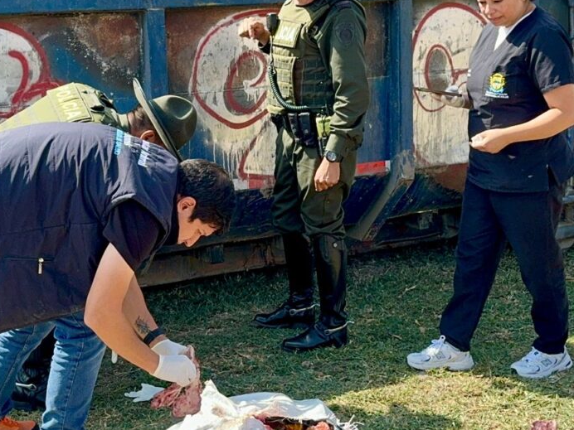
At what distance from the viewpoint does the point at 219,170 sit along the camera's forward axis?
9.65 ft

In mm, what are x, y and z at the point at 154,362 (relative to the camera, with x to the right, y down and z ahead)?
(-396, 442, 3041)

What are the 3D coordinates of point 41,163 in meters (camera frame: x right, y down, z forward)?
(-0.70, -0.15, 2.90)

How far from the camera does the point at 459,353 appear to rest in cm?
441

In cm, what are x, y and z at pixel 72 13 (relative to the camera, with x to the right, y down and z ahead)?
(-91, -86, 430)

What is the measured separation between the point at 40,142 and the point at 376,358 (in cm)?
212

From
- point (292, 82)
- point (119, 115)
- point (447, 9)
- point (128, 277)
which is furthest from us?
point (447, 9)

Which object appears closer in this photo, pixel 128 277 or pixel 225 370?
pixel 128 277

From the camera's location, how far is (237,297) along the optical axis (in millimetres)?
5297

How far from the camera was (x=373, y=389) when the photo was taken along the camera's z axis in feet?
13.7

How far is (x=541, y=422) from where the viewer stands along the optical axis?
3.65m

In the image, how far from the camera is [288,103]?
175 inches

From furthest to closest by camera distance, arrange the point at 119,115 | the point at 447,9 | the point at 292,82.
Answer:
the point at 447,9 → the point at 292,82 → the point at 119,115

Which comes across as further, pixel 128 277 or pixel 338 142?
pixel 338 142

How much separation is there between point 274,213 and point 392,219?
121cm

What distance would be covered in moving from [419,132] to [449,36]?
53 cm

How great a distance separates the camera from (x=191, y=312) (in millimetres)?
5081

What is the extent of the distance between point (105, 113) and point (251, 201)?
1.43 metres

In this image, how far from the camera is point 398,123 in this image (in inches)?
203

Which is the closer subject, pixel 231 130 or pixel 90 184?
pixel 90 184

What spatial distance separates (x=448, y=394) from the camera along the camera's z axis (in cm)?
415

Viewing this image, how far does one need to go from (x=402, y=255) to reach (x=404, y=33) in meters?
1.49

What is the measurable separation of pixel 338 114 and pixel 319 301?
1057 mm
